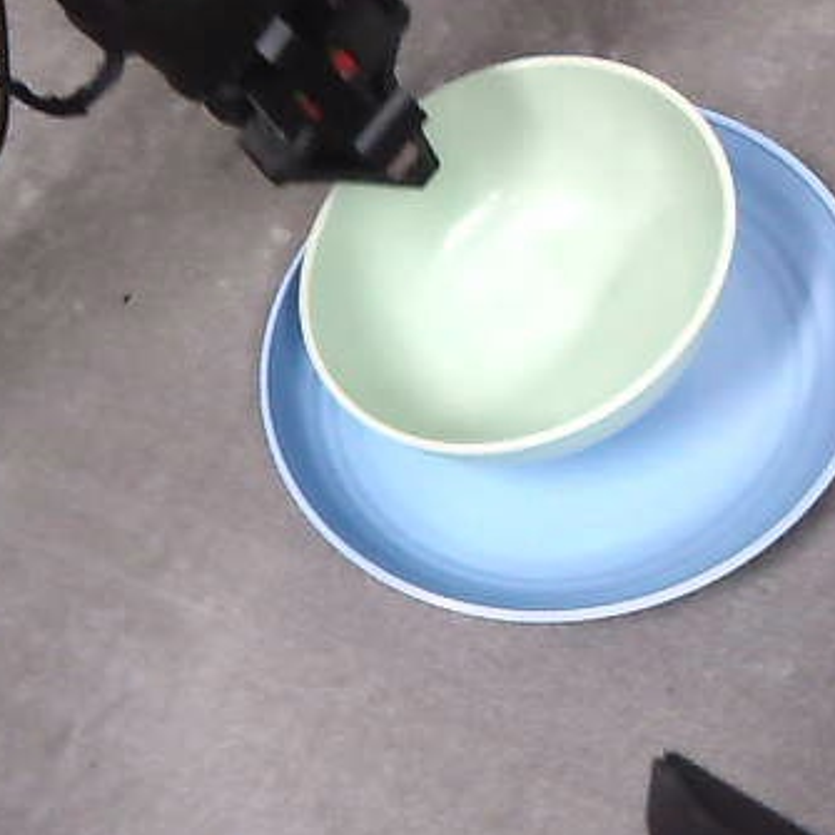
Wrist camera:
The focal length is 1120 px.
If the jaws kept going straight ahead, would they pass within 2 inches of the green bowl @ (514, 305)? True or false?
false
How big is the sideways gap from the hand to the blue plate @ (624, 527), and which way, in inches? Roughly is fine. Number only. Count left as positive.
-4
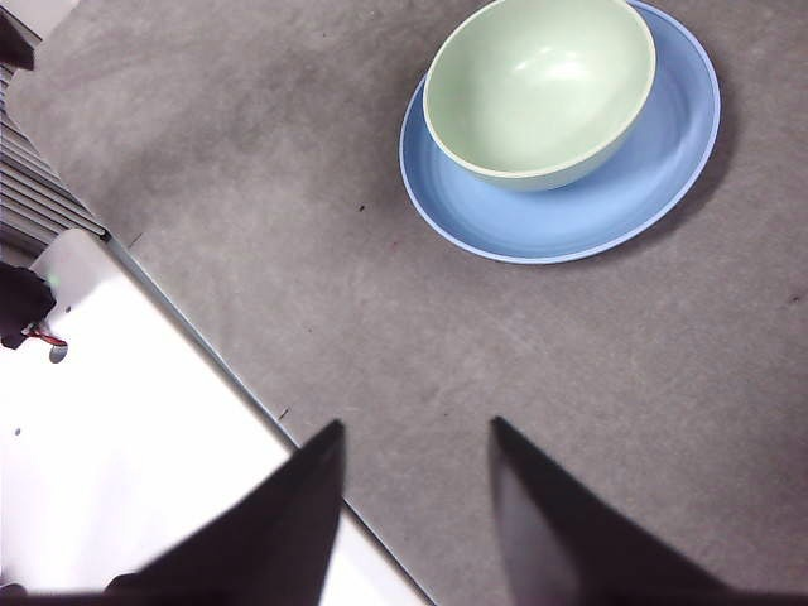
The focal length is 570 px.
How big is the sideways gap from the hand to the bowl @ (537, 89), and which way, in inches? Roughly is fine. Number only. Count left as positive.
-3
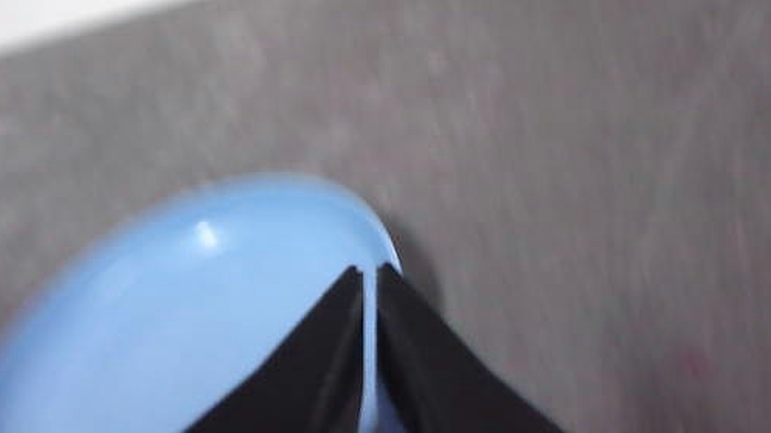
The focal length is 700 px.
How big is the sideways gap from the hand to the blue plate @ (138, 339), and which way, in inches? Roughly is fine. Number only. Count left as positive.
4
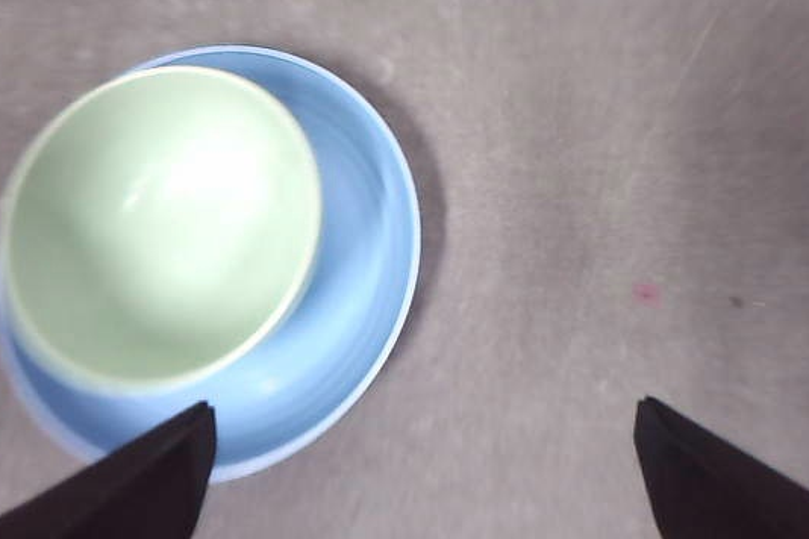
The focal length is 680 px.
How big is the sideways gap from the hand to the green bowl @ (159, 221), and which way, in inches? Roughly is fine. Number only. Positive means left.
5
